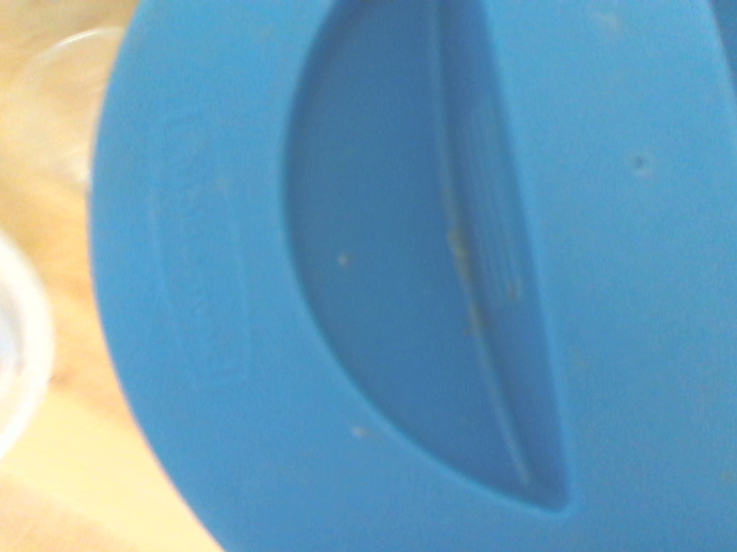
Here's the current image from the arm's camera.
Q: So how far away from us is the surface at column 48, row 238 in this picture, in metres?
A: about 0.436 m
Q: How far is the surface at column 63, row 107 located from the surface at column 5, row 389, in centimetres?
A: about 17.9 cm
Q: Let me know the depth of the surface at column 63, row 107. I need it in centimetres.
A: about 45.1 cm
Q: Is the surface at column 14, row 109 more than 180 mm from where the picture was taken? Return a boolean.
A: true
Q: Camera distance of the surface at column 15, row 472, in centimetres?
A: about 41.7 cm
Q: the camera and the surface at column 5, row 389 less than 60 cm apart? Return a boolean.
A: true
